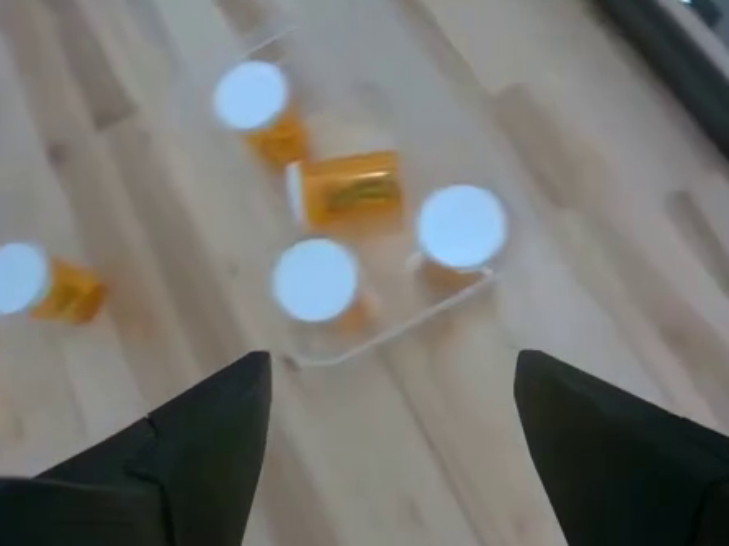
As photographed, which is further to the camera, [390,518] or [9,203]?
[9,203]

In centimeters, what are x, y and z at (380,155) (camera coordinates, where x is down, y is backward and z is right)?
(-7.2, -33.0, 1.0)

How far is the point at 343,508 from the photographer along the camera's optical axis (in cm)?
31.9

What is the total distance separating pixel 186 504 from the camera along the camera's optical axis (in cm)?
6.3

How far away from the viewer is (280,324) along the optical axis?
13.85 inches

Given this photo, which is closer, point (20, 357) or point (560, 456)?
point (560, 456)

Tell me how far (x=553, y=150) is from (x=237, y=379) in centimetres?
31.7

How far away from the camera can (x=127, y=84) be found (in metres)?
0.415

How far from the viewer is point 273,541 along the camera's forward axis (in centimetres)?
32.0

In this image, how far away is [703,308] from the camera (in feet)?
1.042

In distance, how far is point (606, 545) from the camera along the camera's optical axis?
76 millimetres

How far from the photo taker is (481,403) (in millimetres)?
323

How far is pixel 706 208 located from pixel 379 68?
23.2 cm

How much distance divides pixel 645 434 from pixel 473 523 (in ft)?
0.884

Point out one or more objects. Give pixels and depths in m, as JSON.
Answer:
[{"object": "basket", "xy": [384, 316], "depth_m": 0.343}]

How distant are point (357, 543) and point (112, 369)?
20.0cm

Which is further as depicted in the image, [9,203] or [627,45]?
[9,203]

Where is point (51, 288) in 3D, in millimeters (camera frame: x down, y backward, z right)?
(10, -321, -193)
